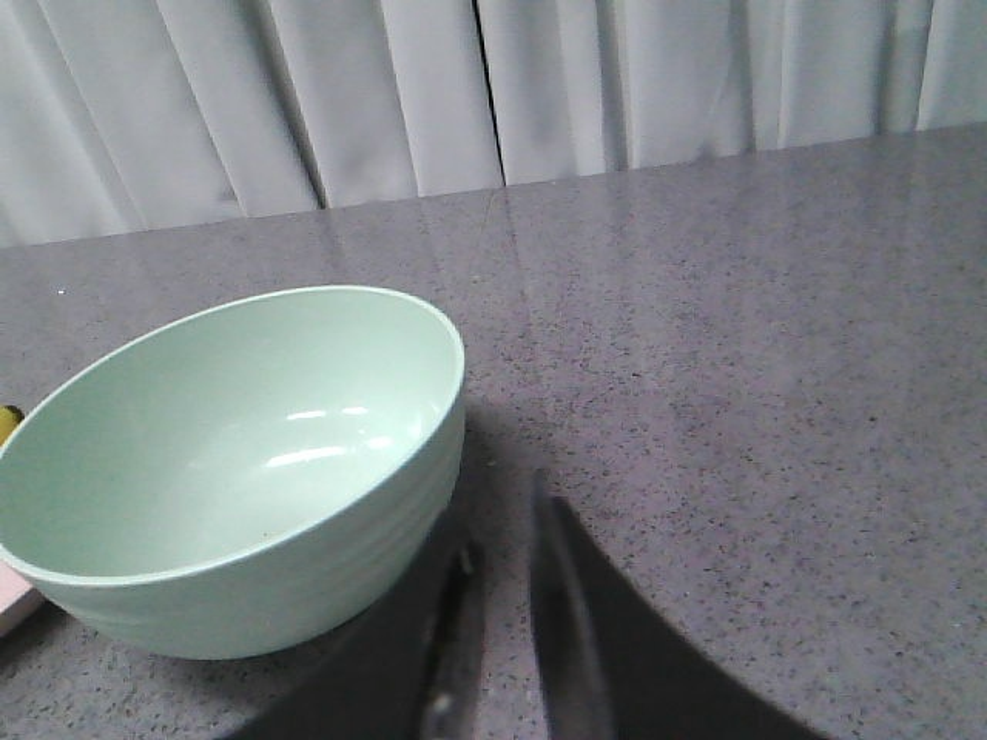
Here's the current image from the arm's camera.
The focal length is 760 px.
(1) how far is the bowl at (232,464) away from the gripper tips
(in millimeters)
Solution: roughly 323 mm
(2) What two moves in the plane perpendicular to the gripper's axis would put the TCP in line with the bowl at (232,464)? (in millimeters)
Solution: 142 mm left; 128 mm down
